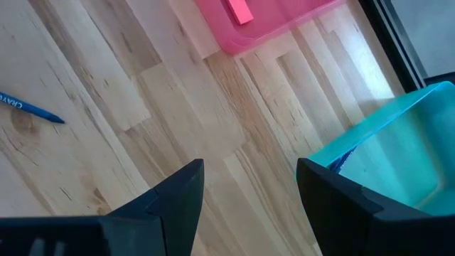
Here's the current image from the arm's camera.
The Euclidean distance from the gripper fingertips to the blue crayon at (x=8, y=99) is 26 cm.
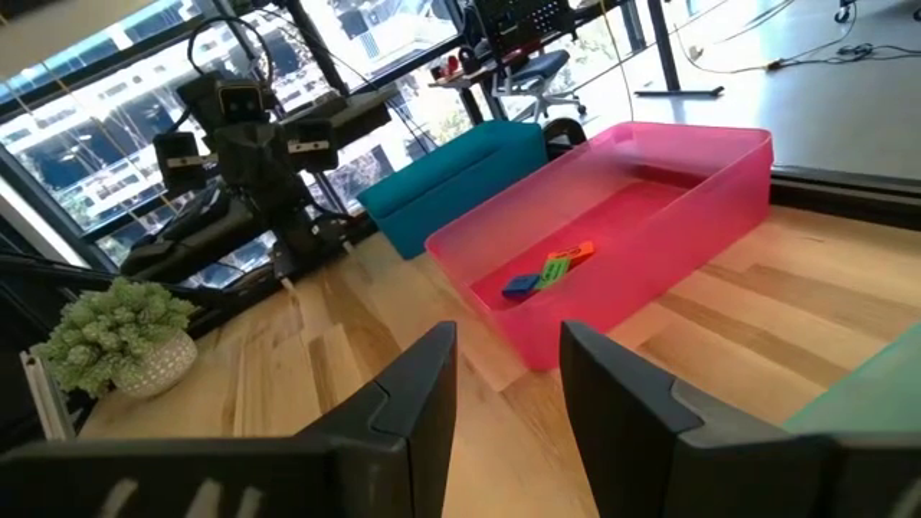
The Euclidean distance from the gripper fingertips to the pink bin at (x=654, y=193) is 42 cm.
